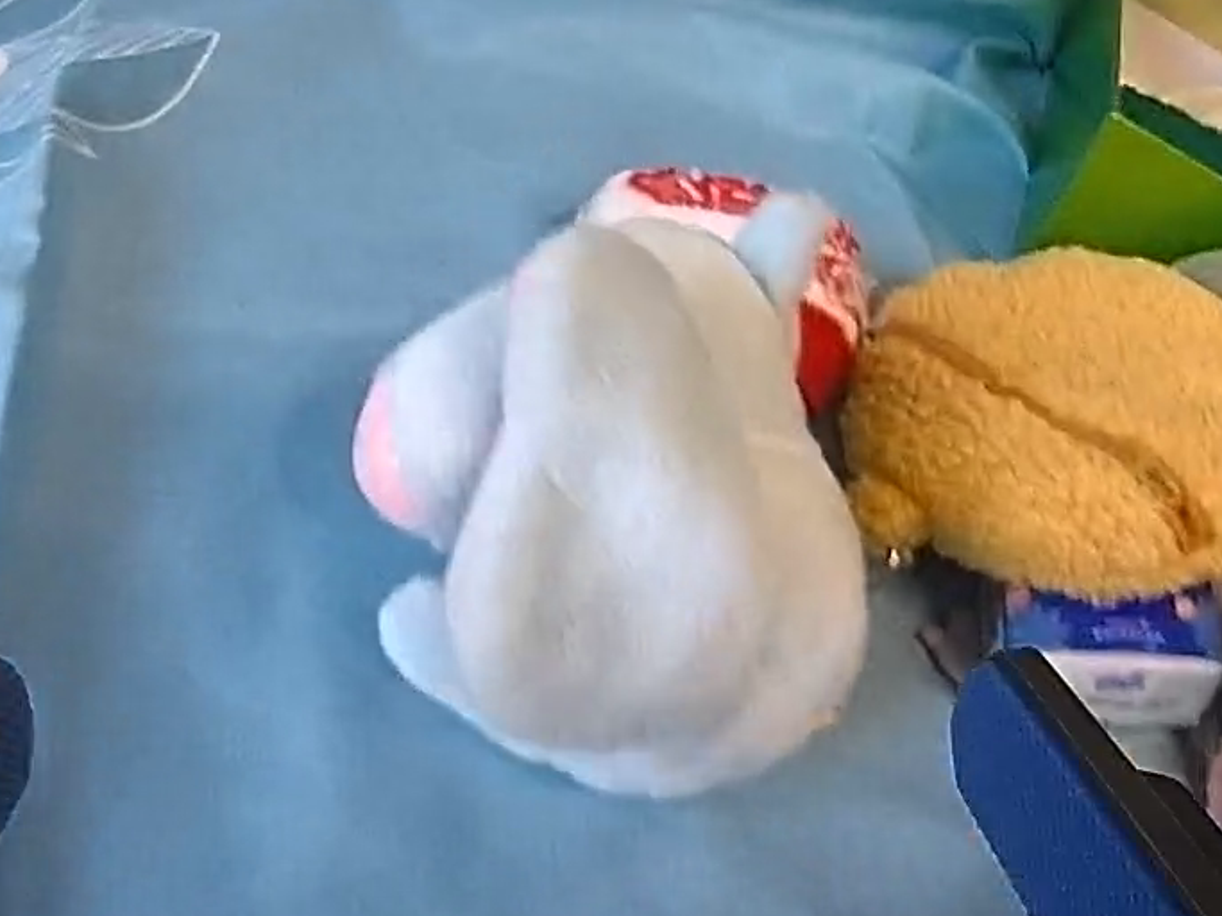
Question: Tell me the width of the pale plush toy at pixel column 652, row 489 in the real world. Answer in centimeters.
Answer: 7.4 centimeters

